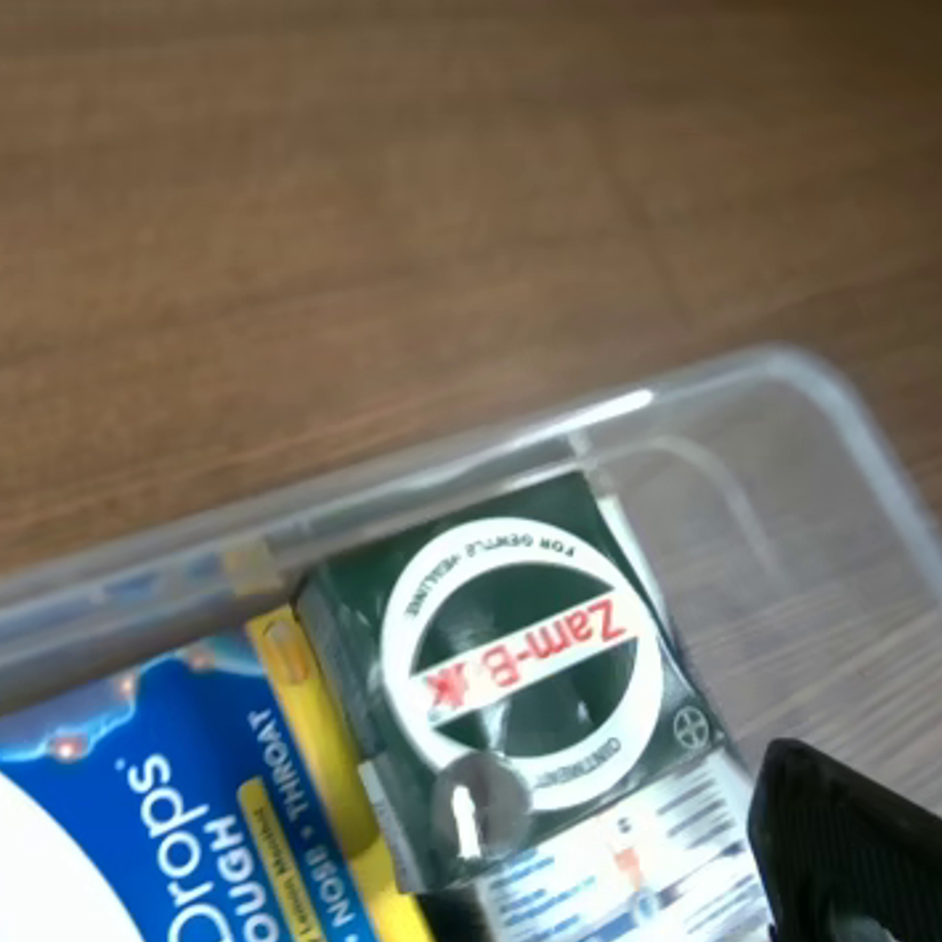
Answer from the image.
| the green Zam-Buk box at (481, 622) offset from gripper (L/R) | right by 2.7 centimeters |
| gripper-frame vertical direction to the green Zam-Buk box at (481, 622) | down |
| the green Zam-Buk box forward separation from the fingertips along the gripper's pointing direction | 6.5 centimeters |
